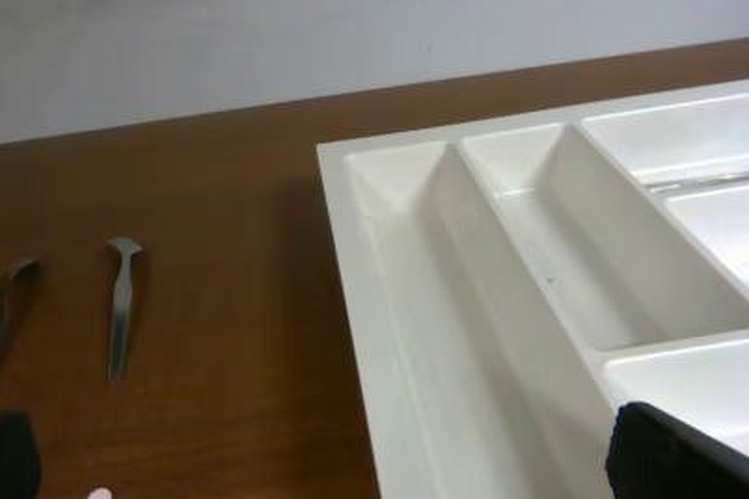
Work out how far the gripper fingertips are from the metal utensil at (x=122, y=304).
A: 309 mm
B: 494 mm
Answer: A: 309 mm
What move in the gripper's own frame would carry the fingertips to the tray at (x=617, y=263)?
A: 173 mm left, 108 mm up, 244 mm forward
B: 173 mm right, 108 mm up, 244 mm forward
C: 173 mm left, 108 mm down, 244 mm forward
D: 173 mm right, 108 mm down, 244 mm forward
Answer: D: 173 mm right, 108 mm down, 244 mm forward
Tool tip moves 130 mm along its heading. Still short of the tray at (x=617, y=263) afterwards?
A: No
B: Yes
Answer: B: Yes
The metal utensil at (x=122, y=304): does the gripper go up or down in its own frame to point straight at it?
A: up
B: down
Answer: B: down
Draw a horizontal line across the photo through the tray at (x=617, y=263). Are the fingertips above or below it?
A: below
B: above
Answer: A: below
